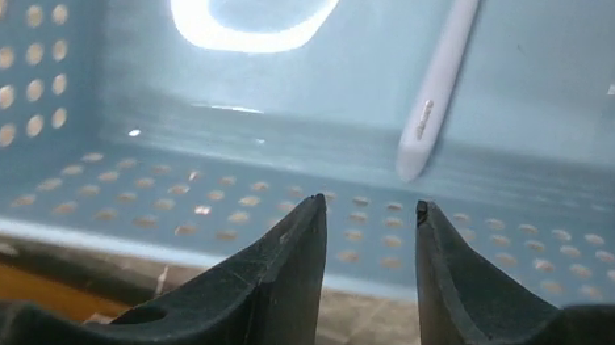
To land on the basket at x=151, y=175, should the white brush at x=467, y=11 move up or down on screen? Format: JSON
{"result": "down"}
gripper close to the basket at x=151, y=175: should it move right or left to back off? Format: JSON
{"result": "right"}
In the camera view, which way is the white brush at x=467, y=11 from the basket at x=151, y=175: left or right? Format: JSON
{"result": "right"}
